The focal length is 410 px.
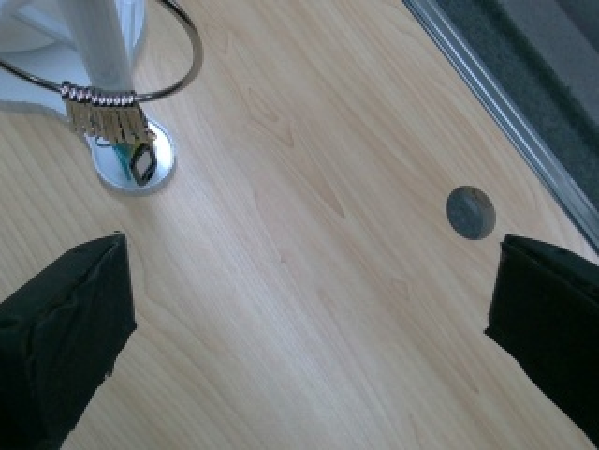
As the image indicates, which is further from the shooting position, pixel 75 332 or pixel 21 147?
pixel 21 147

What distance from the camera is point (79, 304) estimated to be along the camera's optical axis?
2.65 inches

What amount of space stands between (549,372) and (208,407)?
24.6 cm

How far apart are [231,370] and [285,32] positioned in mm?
284

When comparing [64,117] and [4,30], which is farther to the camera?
[64,117]

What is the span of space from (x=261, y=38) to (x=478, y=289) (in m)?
0.28

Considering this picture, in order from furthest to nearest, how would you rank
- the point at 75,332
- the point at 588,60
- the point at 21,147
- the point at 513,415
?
the point at 588,60 → the point at 513,415 → the point at 21,147 → the point at 75,332

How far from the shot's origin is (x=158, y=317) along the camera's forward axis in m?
0.28

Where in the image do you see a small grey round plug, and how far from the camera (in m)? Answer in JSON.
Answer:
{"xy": [470, 212], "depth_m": 0.372}

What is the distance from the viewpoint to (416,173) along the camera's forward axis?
0.36 meters

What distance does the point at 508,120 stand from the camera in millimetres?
1164

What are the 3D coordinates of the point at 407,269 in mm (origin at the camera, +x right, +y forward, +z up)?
(88, 339, -36)

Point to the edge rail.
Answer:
(515, 141)

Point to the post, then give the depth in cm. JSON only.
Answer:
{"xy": [100, 44], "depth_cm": 16.2}

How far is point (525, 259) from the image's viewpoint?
0.08 metres

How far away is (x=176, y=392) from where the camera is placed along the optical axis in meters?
0.27

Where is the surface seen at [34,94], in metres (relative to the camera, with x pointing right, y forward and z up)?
(-0.190, 0.280, 0.094)

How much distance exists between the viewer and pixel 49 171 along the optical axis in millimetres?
281

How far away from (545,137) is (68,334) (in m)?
1.37

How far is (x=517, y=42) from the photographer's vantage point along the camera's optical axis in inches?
48.83
